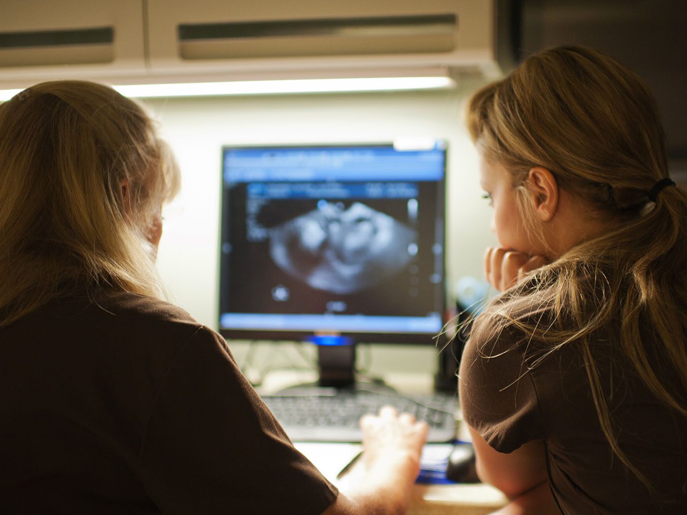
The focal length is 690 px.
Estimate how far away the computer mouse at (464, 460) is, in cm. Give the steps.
Endpoints: (462, 443), (462, 483)
True size ≈ 6.1 cm
Apparent size = 483 - 443 = 40 px
Distance = focal length × true size / apparent size = 690 × 6.1 / 40 = 105.2 cm
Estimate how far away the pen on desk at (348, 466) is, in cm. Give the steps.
Endpoints: (362, 451), (338, 479)
True size ≈ 5.9 cm
Apparent size = √((362 - 338)² + (479 - 451)²) = 37 px
Distance = focal length × true size / apparent size = 690 × 5.9 / 37 = 110.0 cm
